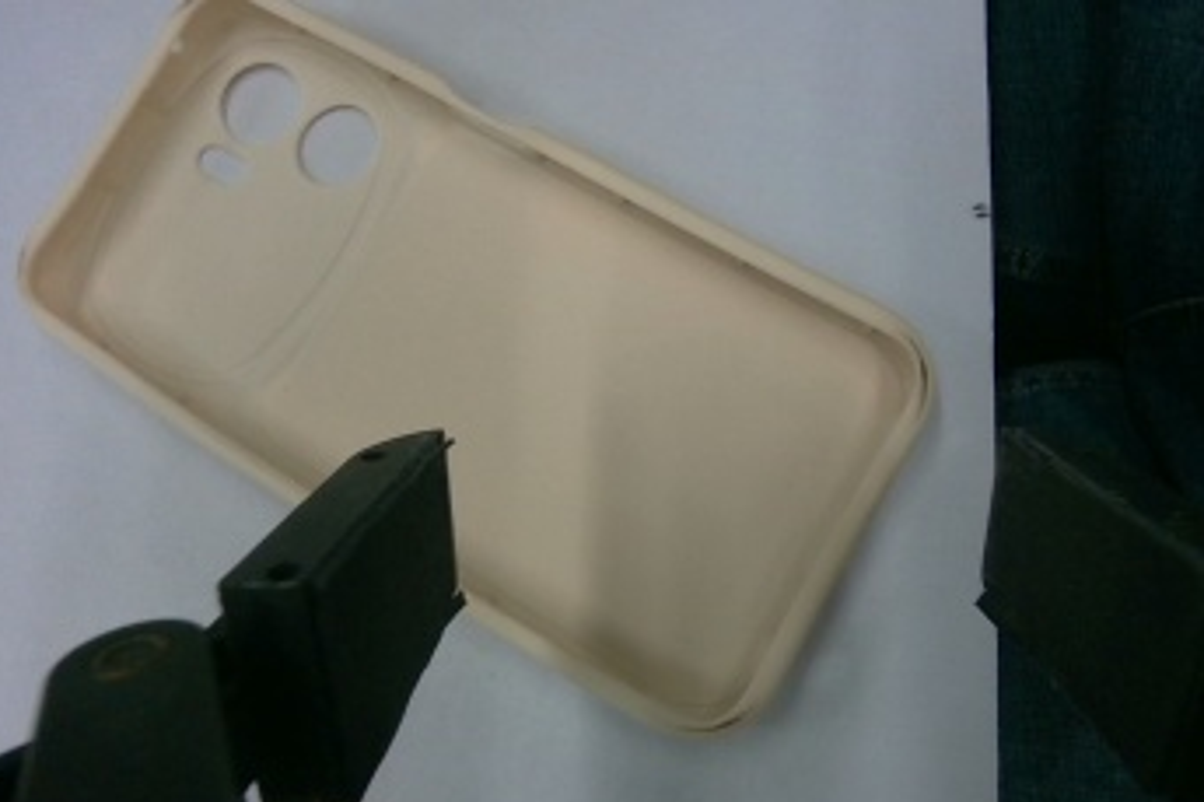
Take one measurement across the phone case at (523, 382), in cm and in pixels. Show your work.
Actual span: about 17.2 cm
Edges: (95, 148), (845, 558)
Span in pixels = sqrt((845 - 95)^2 + (558 - 148)^2) = 855 px
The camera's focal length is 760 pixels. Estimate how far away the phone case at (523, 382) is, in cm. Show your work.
Distance from the camera = focal length * actual span / span in pixels = 760 * 17.2 / 855 = 15.3 cm
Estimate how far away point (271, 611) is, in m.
0.064
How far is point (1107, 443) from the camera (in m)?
0.205
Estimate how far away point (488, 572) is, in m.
0.145
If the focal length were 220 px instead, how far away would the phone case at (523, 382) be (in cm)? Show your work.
Distance from the camera = focal length * actual span / span in pixels = 220 * 17.2 / 855 = 4.4 cm
